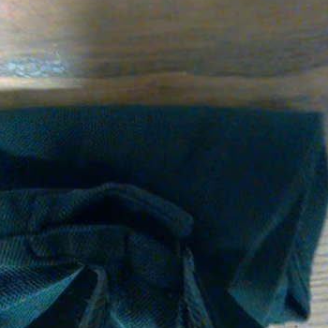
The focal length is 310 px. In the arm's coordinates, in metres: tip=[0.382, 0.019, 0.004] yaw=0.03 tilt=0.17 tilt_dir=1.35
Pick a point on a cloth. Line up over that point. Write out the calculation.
Cloth: pixel (82, 183)
Going straight down, the gripper lands at: (145, 274)
Gap right in the picture ≈ -0.020 m
Gap up in the picture ≈ 0.027 m
Picture right, in the arm's axes = (cos(yaw), sin(yaw)) = (cos(0.03), sin(0.03)) = (1.000, 0.030)
Picture up, in the arm's axes = (-sin(yaw), cos(yaw)) = (-0.030, 1.000)
Move = gap right × picture right + gap up × picture up = -0.020 × (1.000, 0.030) + 0.027 × (-0.030, 1.000) = (-0.021, 0.026) m
Target = tip + move = (0.382, 0.019) + (-0.021, 0.026) = (0.361, 0.045) m
Length of the move = √((-0.021)² + 0.026²) = 0.033 m
Lined up already (within 0.02 m)? 0.033 ≥ 0.02, so no
